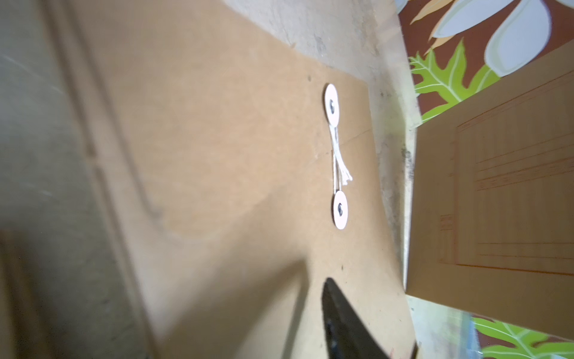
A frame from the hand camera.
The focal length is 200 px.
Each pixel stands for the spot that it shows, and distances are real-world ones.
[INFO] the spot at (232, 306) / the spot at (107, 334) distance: 0.045 metres
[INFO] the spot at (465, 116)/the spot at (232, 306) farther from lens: the spot at (465, 116)
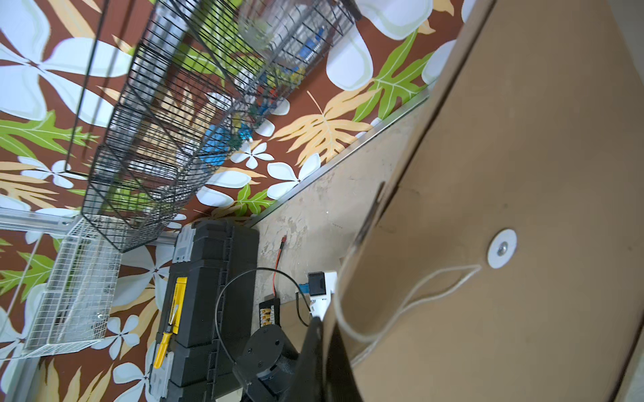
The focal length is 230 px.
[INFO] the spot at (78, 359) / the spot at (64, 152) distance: 0.459 metres
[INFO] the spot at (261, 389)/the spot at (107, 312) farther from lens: the spot at (107, 312)
